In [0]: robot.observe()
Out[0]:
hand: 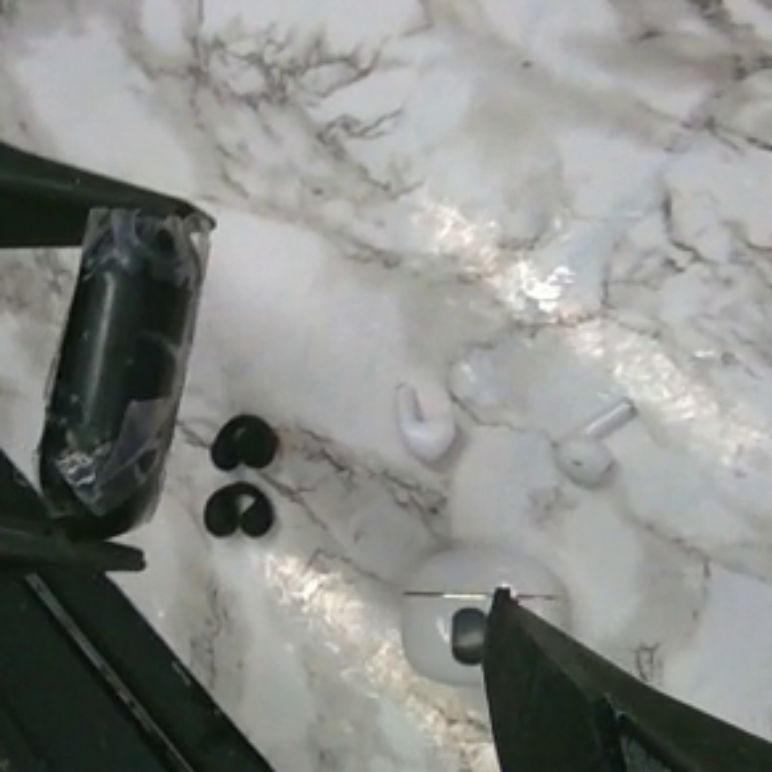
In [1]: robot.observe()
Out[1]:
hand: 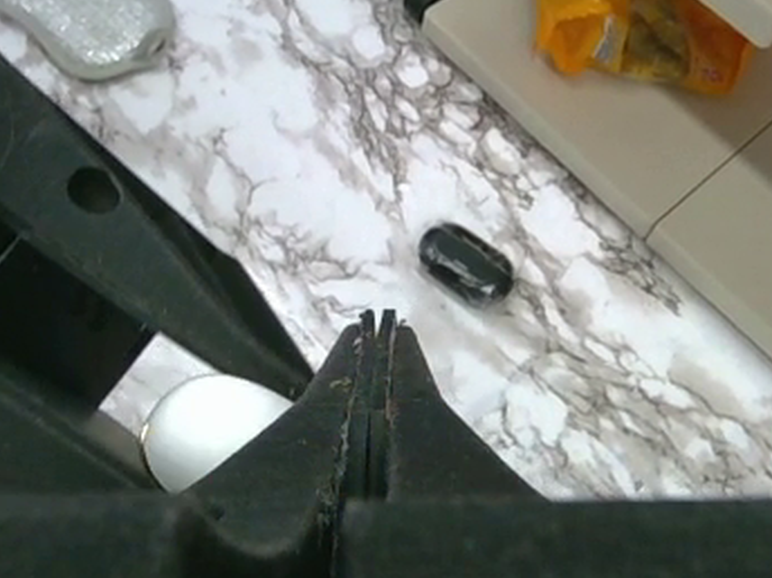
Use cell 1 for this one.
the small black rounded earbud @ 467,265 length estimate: 65 mm
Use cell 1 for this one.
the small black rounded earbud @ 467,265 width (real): 38 mm
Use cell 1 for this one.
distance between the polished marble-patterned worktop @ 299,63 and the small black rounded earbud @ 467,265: 212 mm
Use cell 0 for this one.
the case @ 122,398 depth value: 197 mm
